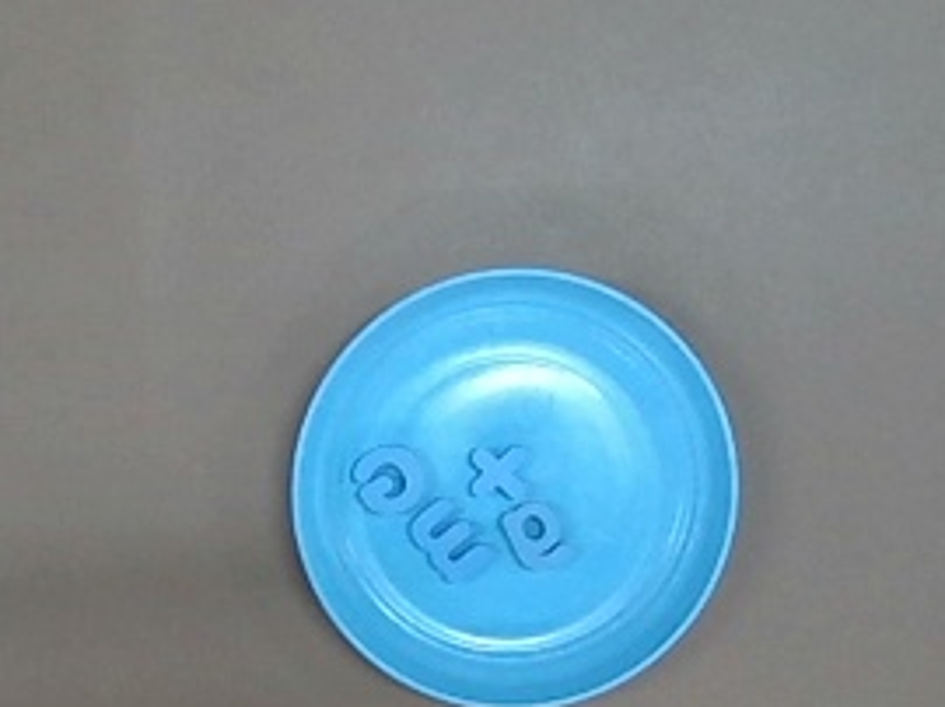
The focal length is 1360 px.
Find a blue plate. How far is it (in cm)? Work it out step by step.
Pixel: (516, 456)
Edge pixels: (292, 490), (736, 490)
Apparent size = 736 - 292 = 444 px
Actual size ~ 19.7 cm
Depth = focal length * actual size / apparent size = 1360 * 19.7 / 444 = 60.3 cm
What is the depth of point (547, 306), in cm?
59.6
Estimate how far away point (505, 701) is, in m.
0.618
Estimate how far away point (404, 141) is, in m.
0.599
